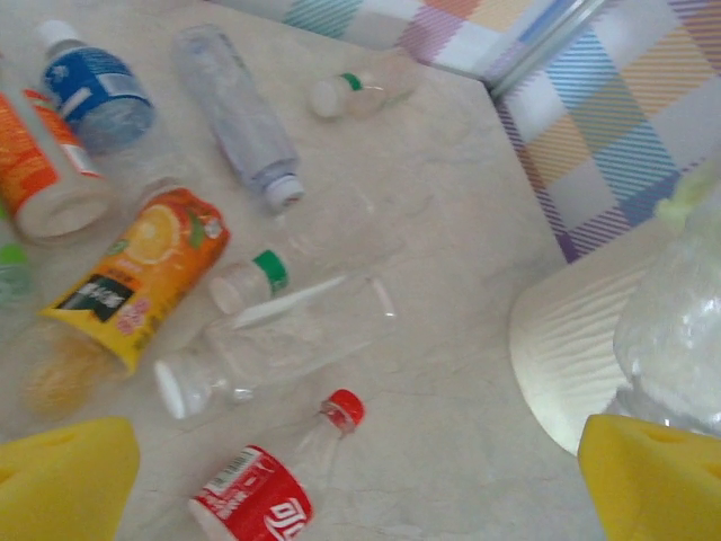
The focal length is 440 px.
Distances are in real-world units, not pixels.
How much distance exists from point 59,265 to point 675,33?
0.77 meters

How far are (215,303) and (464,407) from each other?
26.0cm

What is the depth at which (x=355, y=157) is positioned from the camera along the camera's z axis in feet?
1.67

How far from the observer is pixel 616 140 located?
66.3 centimetres

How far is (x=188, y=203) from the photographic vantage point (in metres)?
0.31

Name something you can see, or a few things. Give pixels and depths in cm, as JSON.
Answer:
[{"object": "small green-banded bottle", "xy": [355, 90], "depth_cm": 48.6}, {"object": "red-label bottle", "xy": [254, 496], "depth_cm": 25.0}]

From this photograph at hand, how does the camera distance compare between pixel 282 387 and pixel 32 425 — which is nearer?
pixel 32 425

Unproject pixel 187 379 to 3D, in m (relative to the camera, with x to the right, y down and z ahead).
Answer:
(-0.097, 0.062, 0.256)

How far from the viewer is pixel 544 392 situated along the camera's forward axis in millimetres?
462

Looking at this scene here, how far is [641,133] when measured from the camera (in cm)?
63.5

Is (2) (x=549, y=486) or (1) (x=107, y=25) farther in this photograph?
(2) (x=549, y=486)

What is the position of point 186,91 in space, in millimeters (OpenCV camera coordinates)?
(-161, -173, 421)

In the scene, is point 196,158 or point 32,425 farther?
point 196,158

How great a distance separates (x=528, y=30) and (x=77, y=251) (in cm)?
72.9

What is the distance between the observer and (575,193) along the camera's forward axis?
2.356 feet

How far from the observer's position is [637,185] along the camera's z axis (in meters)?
0.64

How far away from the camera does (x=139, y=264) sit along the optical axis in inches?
10.74

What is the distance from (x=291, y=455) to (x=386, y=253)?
242 millimetres
